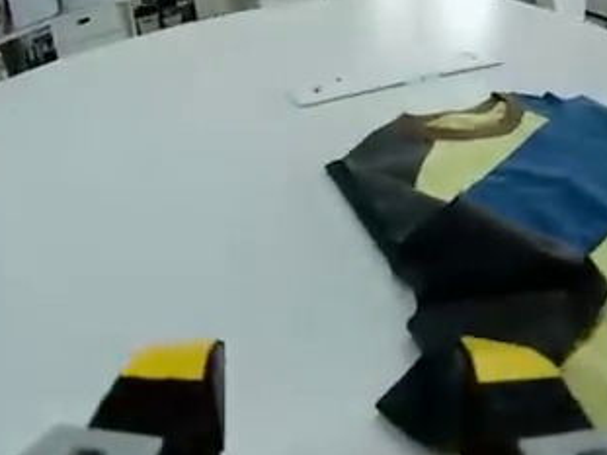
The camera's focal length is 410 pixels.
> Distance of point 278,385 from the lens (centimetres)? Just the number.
19.0
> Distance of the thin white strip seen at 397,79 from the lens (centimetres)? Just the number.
45.5
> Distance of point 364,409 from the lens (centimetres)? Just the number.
17.4
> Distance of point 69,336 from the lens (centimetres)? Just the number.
21.9
